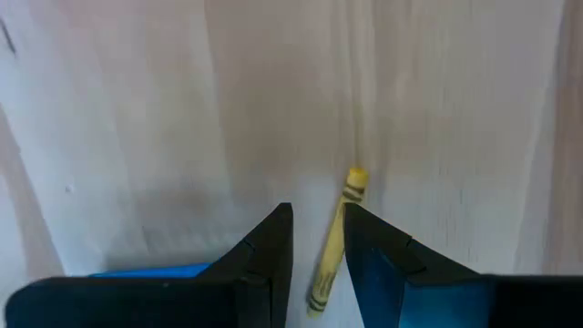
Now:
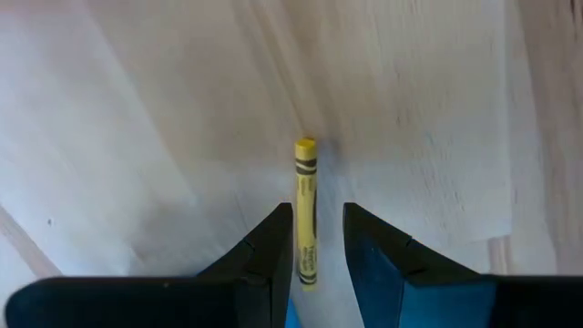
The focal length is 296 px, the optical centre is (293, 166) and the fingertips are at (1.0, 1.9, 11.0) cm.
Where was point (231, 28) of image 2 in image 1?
[324, 57]
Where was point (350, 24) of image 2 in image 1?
[424, 77]
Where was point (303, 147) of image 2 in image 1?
[357, 174]
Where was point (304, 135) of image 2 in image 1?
[357, 163]
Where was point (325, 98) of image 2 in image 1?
[385, 135]
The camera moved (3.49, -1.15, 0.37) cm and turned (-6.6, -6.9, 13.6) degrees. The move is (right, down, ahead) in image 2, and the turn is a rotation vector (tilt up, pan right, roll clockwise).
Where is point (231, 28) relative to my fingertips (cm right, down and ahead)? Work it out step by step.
Match in image 1: (324, 57)
Lens distortion: small
Corrected for the turn = (324, 57) rotated by (6.6, 6.9, -13.6) degrees = (330, 6)
Shift in x = 330 - 231 = 99 px
Pixels from centre = 330 - 293 = 37 px
Depth = (focal length * move right - pixels from centre * move ahead) / shift = (296 * 3.49 - 37 * 0.37) / 99 = (1033.04 - 13.69) / 99 = 1019.35 / 99 = 10.3 cm
Right of the camera = (x - centre x) * depth / focal length = (231 - 293) * 10.3 / 296 = -2.2 cm
Down from the camera = (y - centre y) * depth / focal length = (28 - 166) * 10.3 / 296 = -4.8 cm
Offset = (right, down, depth) - fingertips = (-2.2, -4.8, 10.3) - (1.0, 1.9, 11.0) = (-3.2, -6.7, -0.7) cm
If I closed now, would that point be between the fingertips? no
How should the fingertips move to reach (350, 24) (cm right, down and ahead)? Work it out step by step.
Match in image 1: (424, 77)
Lens distortion: small
Corrected for the turn = (424, 77) rotated by (6.6, 6.9, -13.6) degrees = (445, -5)
Shift in x = 445 - 350 = 95 px
Pixels from centre = 445 - 293 = 152 px
Depth = (focal length * move right - pixels from centre * move ahead) / shift = (296 * 3.49 - 152 * 0.37) / 95 = (1033.04 - 56.24) / 95 = 976.8 / 95 = 10.3 cm
Right of the camera = (x - centre x) * depth / focal length = (350 - 293) * 10.3 / 296 = 2.0 cm
Down from the camera = (y - centre y) * depth / focal length = (24 - 166) * 10.3 / 296 = -4.9 cm
Offset = (right, down, depth) - fingertips = (2.0, -4.9, 10.3) - (1.0, 1.9, 11.0) = (1.0, -6.8, -0.7) cm
If I closed now, would that point be between the fingertips? no
